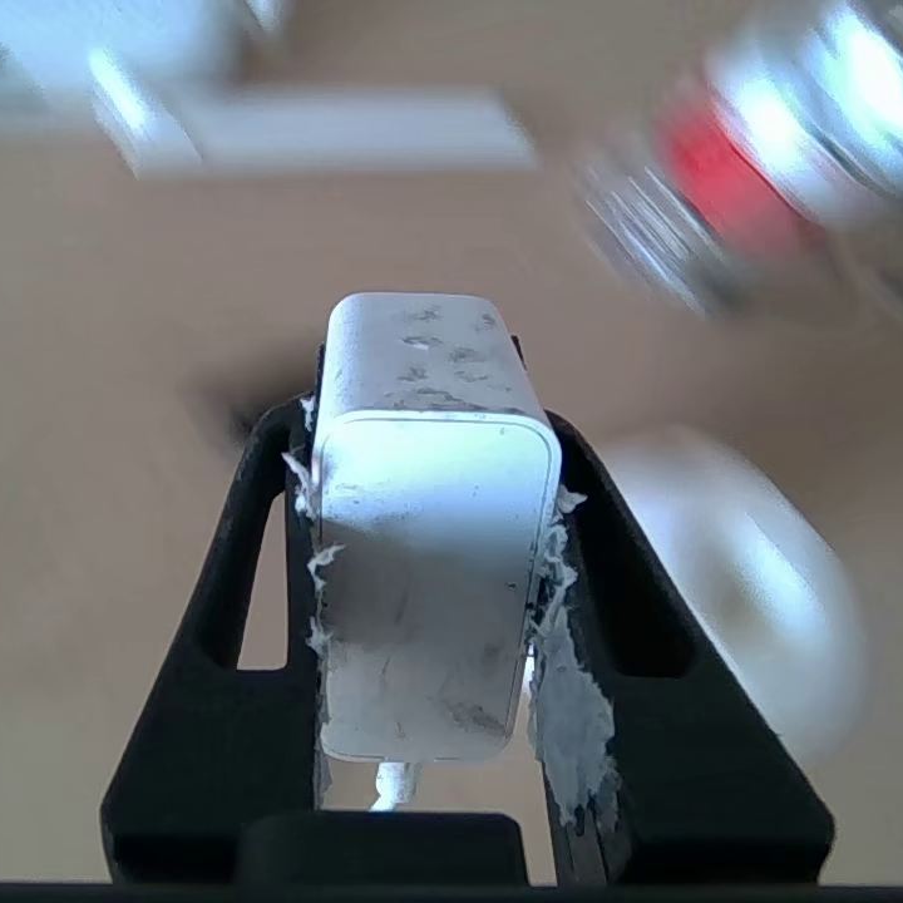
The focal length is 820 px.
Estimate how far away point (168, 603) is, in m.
0.294
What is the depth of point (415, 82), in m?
0.358
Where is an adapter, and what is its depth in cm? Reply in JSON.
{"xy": [425, 527], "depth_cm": 10.2}
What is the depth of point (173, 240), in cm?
31.4
